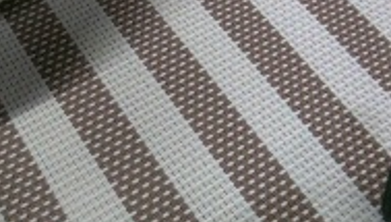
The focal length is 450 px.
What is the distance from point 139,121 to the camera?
0.333 ft

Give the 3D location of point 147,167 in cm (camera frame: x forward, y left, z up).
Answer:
(9.7, 1.1, -1.2)

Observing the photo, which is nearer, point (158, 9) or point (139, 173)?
point (139, 173)

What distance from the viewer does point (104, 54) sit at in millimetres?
108

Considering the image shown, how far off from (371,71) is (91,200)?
2.92 inches

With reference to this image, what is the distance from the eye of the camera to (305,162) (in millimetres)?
103

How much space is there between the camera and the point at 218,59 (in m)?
0.11

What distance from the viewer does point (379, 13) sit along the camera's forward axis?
4.91 inches

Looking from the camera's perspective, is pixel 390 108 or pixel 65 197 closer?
pixel 65 197

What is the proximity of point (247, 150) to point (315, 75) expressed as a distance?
2.7 centimetres

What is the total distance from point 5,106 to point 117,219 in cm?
3.7

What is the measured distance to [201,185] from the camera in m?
0.10

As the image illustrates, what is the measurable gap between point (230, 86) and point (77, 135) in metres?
0.04

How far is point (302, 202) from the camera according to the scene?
9.9cm

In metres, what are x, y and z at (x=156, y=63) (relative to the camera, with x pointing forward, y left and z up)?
(0.109, 0.010, 0.011)

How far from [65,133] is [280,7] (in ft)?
0.21

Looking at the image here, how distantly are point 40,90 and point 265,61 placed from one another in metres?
0.06

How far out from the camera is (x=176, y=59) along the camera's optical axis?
110 mm

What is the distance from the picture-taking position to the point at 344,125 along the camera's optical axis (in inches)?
4.26

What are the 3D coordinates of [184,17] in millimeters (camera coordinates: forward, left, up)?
(116, 3, 24)

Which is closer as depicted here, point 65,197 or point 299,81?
point 65,197
